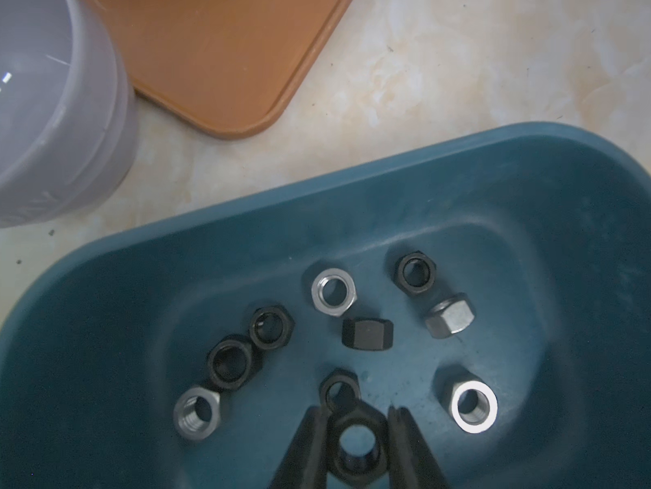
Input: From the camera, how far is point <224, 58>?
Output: 0.173 m
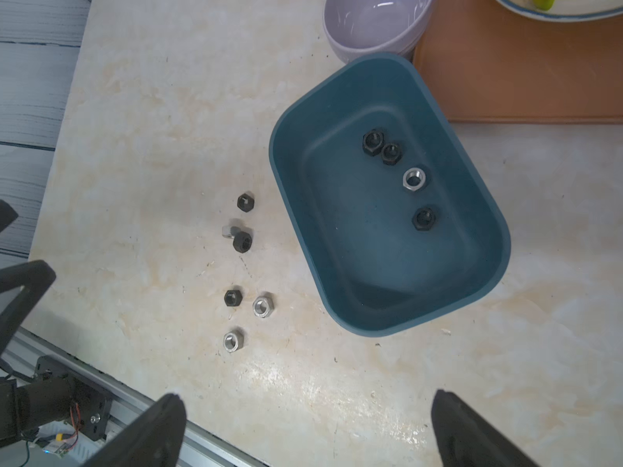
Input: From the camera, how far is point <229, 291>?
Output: 0.349 m
